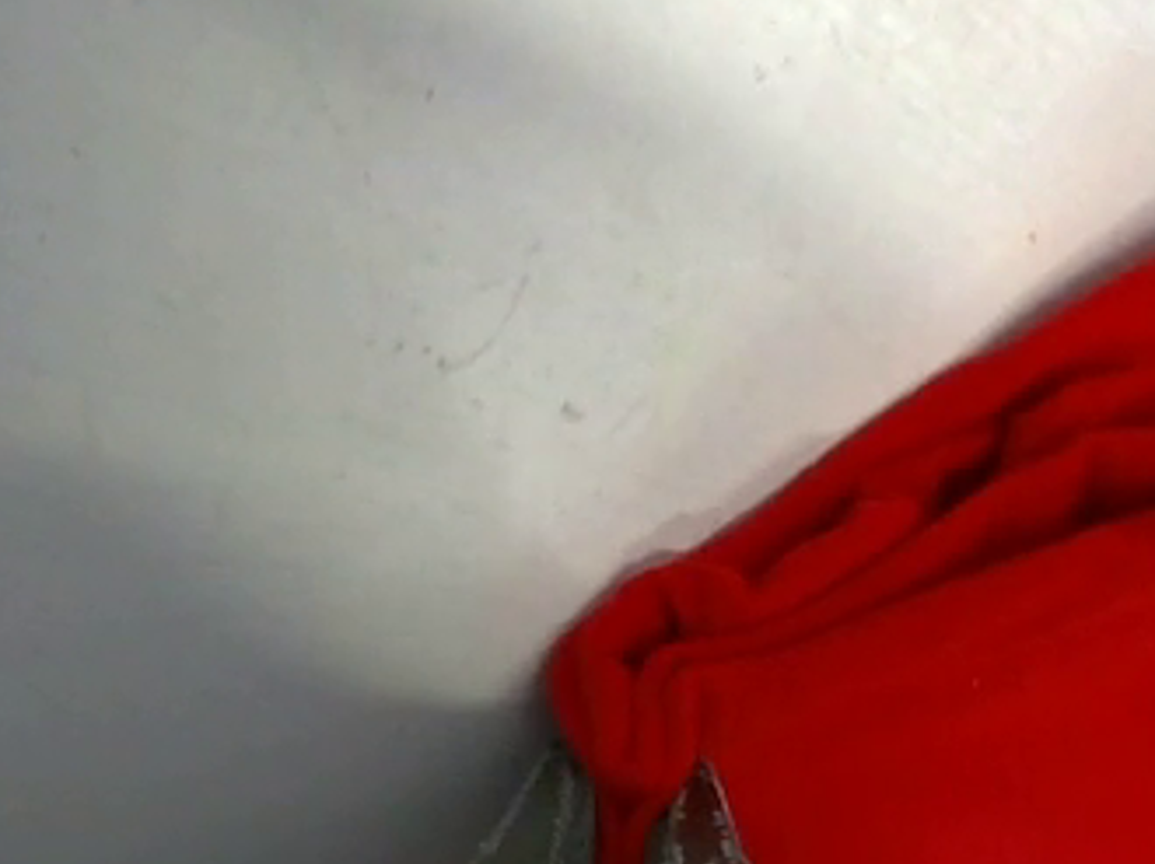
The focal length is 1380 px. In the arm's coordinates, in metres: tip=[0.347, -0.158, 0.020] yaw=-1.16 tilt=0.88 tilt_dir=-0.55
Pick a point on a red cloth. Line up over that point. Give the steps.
Red cloth: pixel (999, 676)
Where the gripper would land: (571, 741)
Offset right in the image ~ 0.044 m
Offset up in the image ~ 0.003 m
Image right, in the arm's axes = (cos(yaw), sin(yaw)) = (cos(-1.16), sin(-1.16)) = (0.399, -0.917)
Image up, in the arm's axes = (-sin(yaw), cos(yaw)) = (0.917, 0.399)
Move = offset right * image right + offset up * image up = 0.044 * (0.399, -0.917) + 0.003 * (0.917, 0.399) = (0.020, -0.039) m
Goal = tip + move = (0.347, -0.158) + (0.020, -0.039) = (0.367, -0.197) m
Length of the move = sqrt(0.020**2 + (-0.039)**2) = 0.044 m
Lined up before the move (within 0.02 m)? 0.044 >= 0.02, so no
